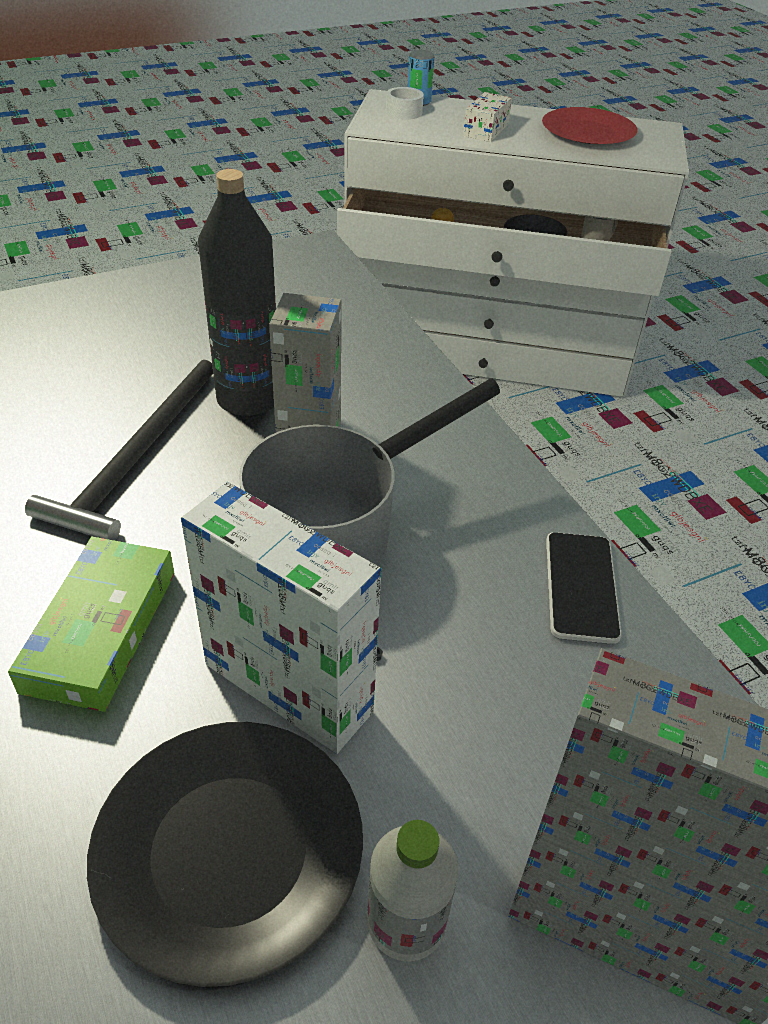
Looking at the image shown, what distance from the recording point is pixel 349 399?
48.16 inches

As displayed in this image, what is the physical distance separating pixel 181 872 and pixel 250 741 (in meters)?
0.13

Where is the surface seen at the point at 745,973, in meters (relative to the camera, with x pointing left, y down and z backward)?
(-0.256, 0.327, -0.627)

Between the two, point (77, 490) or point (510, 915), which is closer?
point (510, 915)

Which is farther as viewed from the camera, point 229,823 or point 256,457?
point 256,457

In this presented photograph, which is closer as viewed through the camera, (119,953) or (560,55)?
(119,953)

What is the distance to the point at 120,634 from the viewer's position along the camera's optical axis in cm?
87.4

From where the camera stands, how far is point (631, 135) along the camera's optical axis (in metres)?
2.23

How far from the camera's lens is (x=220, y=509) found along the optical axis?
2.489 ft

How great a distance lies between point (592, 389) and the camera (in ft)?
8.49

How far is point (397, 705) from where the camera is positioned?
0.87 m

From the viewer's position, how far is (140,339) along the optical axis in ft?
4.29

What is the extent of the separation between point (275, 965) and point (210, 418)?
70.6cm

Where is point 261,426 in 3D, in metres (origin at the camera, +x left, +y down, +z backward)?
(0.162, -0.113, -1.174)

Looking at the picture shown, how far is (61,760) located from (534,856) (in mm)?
442

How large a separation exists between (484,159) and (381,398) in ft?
4.01

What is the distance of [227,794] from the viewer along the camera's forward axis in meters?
0.79
